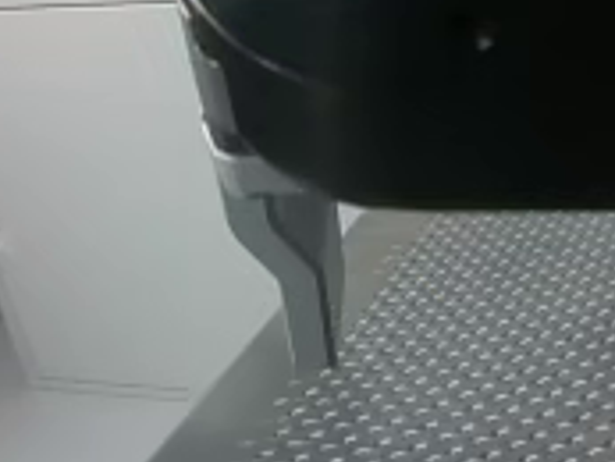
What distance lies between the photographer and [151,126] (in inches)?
65.32

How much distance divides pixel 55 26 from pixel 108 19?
93mm

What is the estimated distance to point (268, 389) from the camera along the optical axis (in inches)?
24.87

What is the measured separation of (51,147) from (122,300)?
0.903 feet

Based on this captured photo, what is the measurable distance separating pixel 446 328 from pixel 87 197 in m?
1.199

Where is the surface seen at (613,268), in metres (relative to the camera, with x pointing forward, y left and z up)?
(0.695, -0.201, -0.024)

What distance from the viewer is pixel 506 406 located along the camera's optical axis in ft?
1.881

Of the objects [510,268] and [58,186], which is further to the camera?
[58,186]

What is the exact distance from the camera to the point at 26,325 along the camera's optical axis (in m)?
1.969

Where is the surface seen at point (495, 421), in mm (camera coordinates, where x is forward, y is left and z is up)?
(564, -100, -101)

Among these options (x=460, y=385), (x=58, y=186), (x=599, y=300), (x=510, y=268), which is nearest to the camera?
(x=460, y=385)

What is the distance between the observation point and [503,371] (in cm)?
60.6

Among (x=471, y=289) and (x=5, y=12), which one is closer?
(x=471, y=289)

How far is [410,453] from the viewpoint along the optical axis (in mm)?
552

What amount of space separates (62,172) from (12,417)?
0.493 m

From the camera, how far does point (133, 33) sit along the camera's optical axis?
159.8 centimetres

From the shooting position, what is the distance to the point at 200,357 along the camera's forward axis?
1838 mm

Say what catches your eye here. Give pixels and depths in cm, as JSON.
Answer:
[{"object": "white cabinet", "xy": [87, 183], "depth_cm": 176.2}]
